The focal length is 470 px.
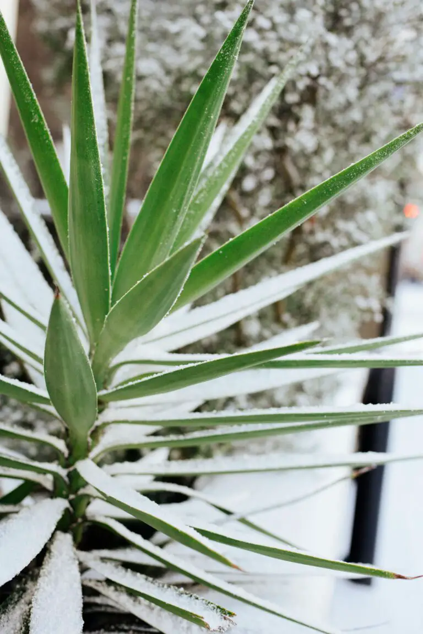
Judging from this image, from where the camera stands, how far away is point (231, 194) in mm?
1522

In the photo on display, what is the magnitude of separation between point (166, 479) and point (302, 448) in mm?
707

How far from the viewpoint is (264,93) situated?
0.55m

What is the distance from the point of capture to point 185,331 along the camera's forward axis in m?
0.52

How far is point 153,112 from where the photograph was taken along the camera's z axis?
1.58 metres

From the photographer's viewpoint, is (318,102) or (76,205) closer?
(76,205)

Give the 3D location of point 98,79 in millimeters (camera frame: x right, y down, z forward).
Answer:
(-136, -287, 563)

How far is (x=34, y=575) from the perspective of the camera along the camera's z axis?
0.44 meters

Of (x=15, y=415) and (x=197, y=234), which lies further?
(x=15, y=415)

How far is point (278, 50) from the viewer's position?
53.8 inches

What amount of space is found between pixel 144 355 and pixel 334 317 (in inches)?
52.2

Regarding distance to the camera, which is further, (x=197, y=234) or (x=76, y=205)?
(x=197, y=234)

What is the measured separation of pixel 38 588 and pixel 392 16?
63.0 inches

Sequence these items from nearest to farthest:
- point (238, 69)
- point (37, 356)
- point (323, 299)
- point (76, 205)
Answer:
point (76, 205) → point (37, 356) → point (238, 69) → point (323, 299)

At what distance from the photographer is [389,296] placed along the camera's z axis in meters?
1.77

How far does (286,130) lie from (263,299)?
115 centimetres

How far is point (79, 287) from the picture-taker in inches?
15.8

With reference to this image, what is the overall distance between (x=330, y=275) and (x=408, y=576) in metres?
1.36

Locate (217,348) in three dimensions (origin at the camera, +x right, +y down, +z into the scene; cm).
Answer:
(2, 11, 167)

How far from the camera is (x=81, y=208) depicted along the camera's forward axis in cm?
35

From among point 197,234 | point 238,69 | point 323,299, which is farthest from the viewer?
point 323,299

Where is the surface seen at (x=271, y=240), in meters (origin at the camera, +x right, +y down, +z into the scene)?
(0.05, -0.06, 0.36)

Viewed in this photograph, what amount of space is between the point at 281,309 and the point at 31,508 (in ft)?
4.15
